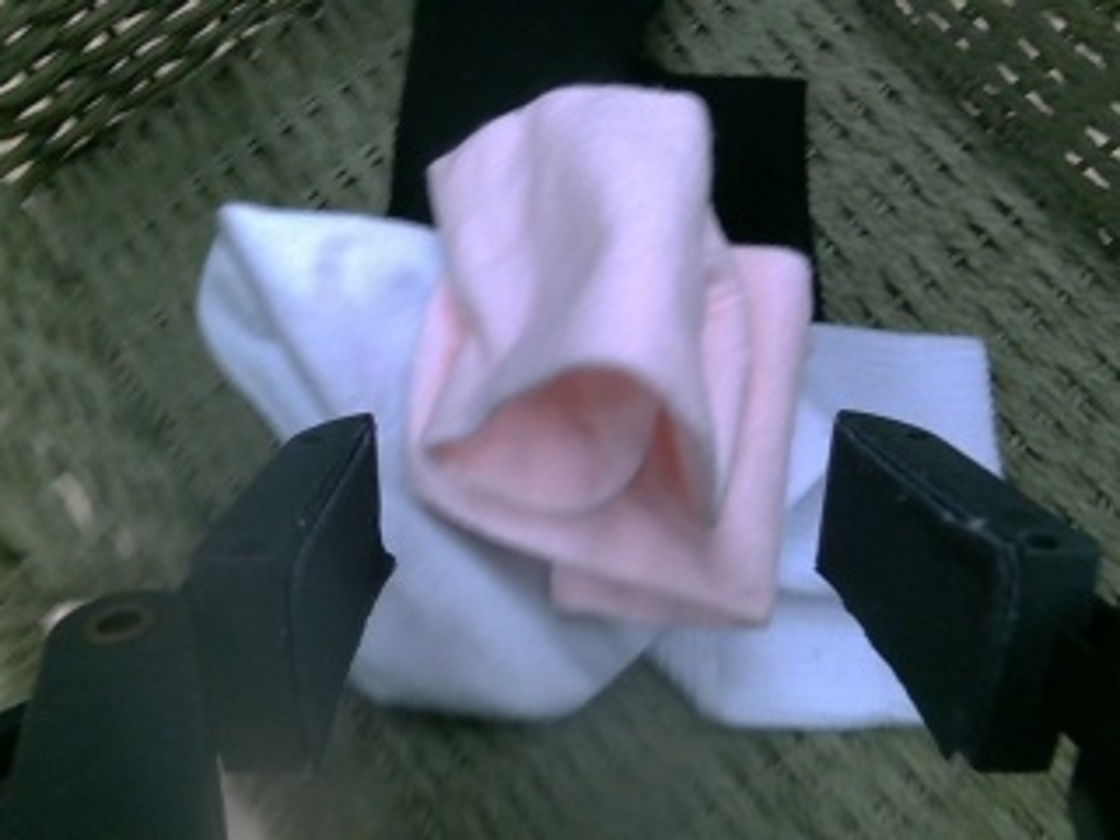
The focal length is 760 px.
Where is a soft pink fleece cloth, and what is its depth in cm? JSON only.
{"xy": [603, 491], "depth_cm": 15.9}
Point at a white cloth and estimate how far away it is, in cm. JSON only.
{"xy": [320, 278], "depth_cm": 18.9}
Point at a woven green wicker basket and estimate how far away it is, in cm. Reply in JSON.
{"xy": [33, 134], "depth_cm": 21.5}
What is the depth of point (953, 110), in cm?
22.4
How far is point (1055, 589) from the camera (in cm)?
6.7
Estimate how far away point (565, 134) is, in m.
0.154
